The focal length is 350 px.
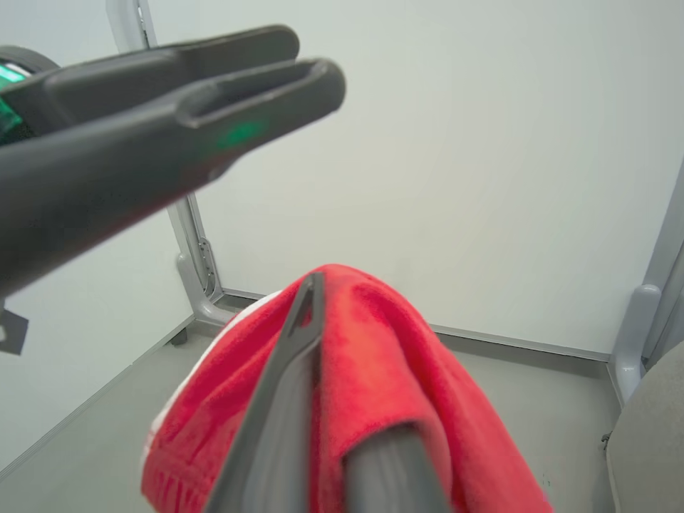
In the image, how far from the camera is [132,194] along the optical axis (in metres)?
0.065

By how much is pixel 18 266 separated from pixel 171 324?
33.20 inches

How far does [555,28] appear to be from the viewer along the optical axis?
0.504 metres

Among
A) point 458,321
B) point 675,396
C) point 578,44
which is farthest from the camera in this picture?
point 458,321

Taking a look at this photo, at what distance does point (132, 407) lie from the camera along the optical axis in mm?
740

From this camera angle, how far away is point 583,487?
540mm

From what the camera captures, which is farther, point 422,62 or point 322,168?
point 322,168

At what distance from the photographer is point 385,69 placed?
23.73 inches

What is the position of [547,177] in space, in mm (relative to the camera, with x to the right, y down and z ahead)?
(336, -130, 591)

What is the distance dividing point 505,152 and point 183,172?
0.629 meters

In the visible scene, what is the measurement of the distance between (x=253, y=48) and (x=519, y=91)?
574 mm

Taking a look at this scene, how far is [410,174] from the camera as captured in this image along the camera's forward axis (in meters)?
0.668

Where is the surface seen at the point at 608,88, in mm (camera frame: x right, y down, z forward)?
(383, -241, 514)

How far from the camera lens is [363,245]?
769 millimetres

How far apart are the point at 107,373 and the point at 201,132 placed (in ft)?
2.618

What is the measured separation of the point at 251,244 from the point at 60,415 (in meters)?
0.522

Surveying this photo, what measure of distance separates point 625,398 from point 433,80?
24.06 inches

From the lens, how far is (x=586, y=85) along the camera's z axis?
0.521 m

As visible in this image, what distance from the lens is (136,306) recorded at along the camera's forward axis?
71.9 centimetres

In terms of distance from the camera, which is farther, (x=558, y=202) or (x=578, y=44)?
(x=558, y=202)

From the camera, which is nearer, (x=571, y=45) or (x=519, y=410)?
(x=571, y=45)

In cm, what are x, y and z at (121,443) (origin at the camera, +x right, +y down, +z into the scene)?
(-44.1, 37.7, 65.8)

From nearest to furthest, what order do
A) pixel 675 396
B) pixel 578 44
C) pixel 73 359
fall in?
pixel 675 396
pixel 578 44
pixel 73 359
